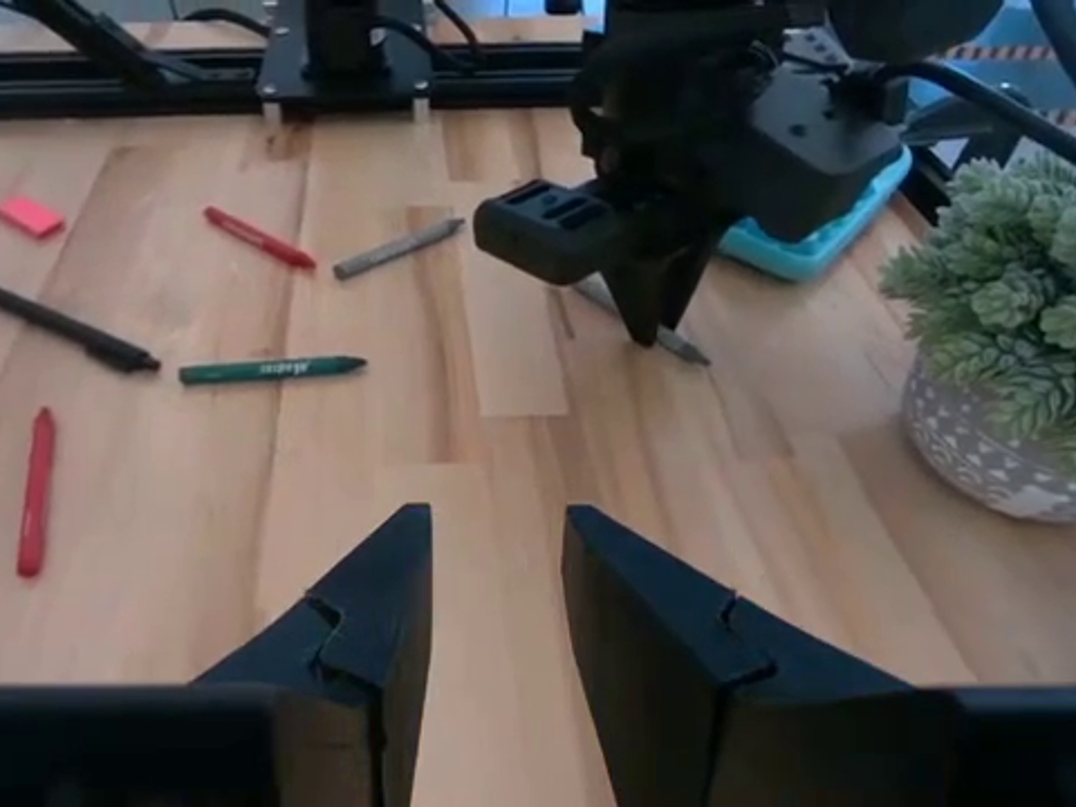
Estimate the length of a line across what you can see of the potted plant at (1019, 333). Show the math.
Actual span ≈ 13.5 cm
Endpoints: (1019, 162), (1019, 516)
Span in pixels = 516 - 162 = 354 px
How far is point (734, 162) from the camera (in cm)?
27.5
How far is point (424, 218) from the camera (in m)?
0.445
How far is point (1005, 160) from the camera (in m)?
0.486
